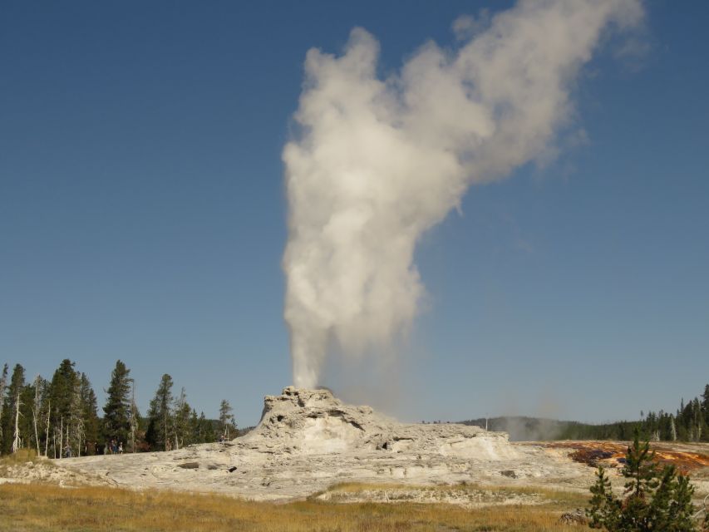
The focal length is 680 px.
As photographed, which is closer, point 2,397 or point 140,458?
point 140,458

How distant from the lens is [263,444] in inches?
2132

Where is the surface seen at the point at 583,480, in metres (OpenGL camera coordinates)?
(15.67, -14.68, -46.50)

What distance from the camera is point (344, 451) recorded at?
5469cm

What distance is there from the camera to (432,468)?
155 ft

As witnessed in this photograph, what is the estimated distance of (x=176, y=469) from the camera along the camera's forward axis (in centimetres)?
4888

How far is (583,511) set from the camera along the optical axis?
94.7 feet

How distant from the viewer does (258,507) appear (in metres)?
33.2

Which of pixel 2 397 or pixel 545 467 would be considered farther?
pixel 2 397

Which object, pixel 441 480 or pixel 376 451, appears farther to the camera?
pixel 376 451

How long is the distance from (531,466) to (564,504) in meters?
16.6

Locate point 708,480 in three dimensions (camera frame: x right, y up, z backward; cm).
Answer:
(2412, -1464, -4638)

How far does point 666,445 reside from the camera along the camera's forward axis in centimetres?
7181

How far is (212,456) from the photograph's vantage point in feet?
170

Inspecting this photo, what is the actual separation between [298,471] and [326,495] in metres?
8.60

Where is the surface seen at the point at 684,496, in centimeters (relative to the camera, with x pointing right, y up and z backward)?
(708, -495, -1461)

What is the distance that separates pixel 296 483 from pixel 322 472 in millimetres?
2646

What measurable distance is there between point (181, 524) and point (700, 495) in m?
28.8

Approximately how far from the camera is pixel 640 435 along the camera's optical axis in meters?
16.0

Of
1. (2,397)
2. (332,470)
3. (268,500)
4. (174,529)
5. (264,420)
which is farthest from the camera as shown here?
(2,397)

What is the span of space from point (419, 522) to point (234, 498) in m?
13.2

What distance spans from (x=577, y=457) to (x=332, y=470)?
23.3 metres

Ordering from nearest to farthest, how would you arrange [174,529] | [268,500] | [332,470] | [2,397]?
[174,529] < [268,500] < [332,470] < [2,397]
